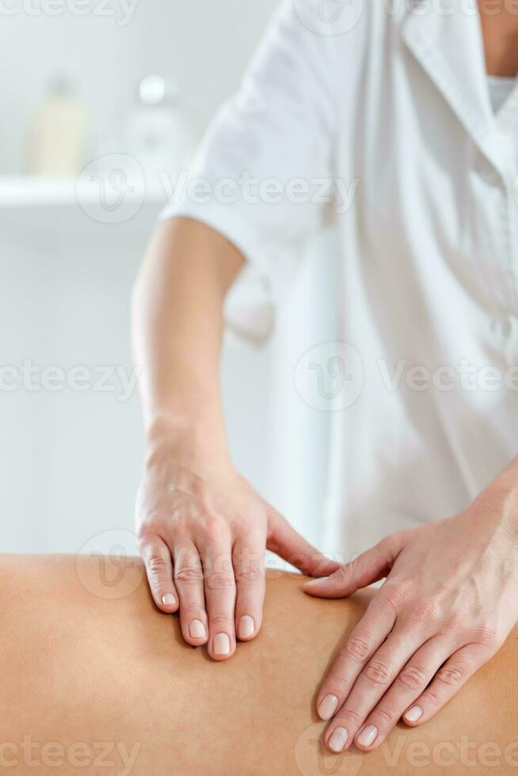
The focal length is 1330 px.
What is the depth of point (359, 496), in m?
1.35
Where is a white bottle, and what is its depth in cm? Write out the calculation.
Location: (159, 131)
Opposite edges: (154, 75), (161, 186)
Size in the image = sqrt((161 - 154)**2 + (186 - 75)**2) = 111 px
Real size ~ 16.0 cm
Depth = focal length * real size / size in the image = 1330 * 16.0 / 111 = 191.7 cm
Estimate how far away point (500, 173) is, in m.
1.27
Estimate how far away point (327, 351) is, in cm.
190.0
